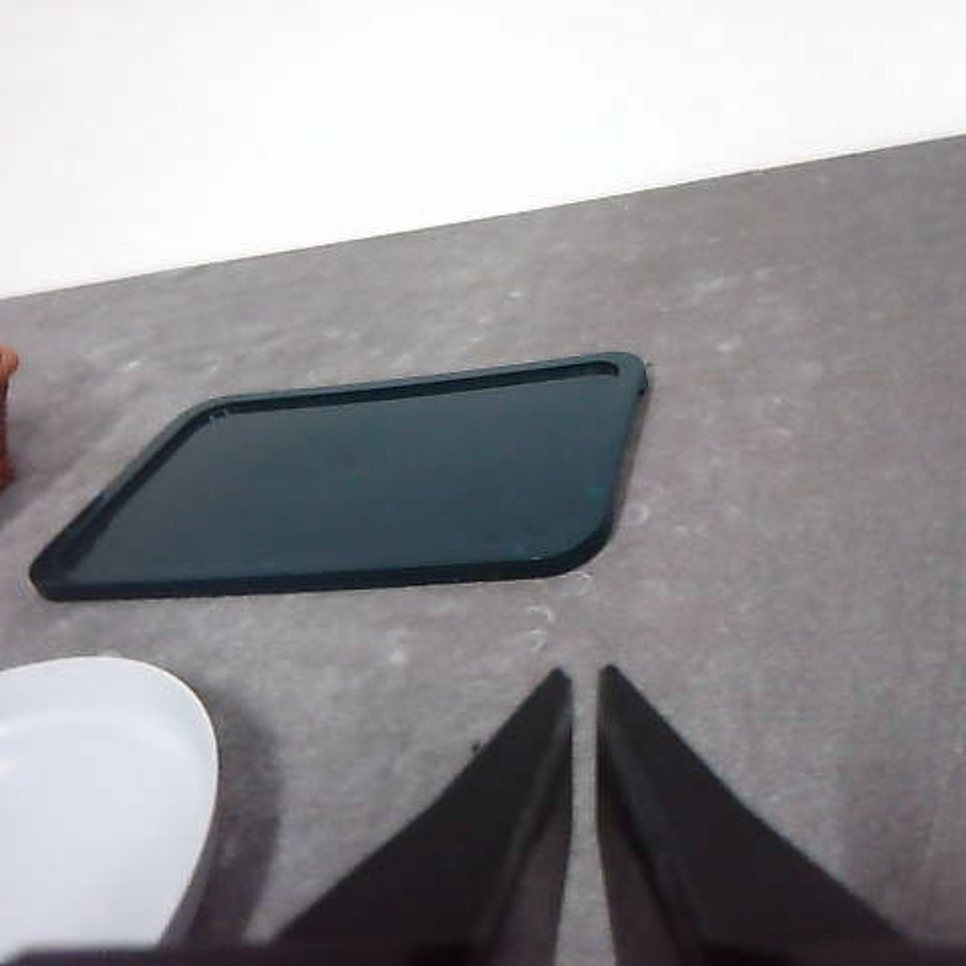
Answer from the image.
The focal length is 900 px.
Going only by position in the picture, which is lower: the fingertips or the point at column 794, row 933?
the point at column 794, row 933
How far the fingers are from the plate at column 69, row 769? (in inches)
10.0
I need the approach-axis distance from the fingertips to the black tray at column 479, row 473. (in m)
0.266
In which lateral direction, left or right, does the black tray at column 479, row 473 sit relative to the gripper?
left
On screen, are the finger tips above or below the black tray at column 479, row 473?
below
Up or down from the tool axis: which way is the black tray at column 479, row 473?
down
